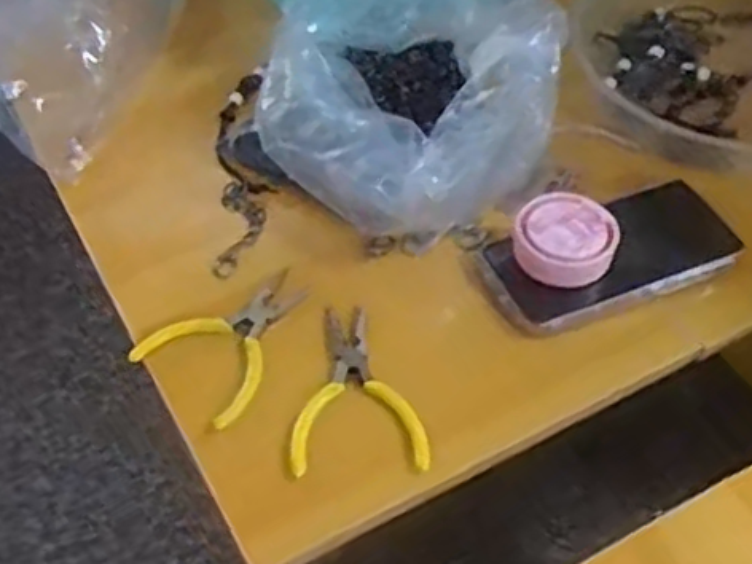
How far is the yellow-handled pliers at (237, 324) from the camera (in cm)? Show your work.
Edges: (128, 357), (306, 292)
True size across the line of sight ≈ 11.7 cm
Size in the image = √((306 − 128)² + (357 − 292)²) = 189 px
Focal length ≈ 930 px
Distance from the camera = focal length × true size ÷ size in the image = 930 × 11.7 ÷ 189 = 57.6 cm
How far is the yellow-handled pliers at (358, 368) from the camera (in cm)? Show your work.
Edges: (326, 309), (428, 469)
True size across the line of sight ≈ 11.0 cm
Size in the image = √((428 − 326)² + (469 − 309)²) = 190 px
Distance from the camera = focal length × true size ÷ size in the image = 930 × 11.0 ÷ 190 = 53.8 cm
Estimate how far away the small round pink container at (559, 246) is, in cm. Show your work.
Edges: (511, 236), (621, 236)
True size across the line of sight ≈ 6.7 cm
Size in the image = 621 − 511 = 110 px
Distance from the camera = focal length × true size ÷ size in the image = 930 × 6.7 ÷ 110 = 56.6 cm
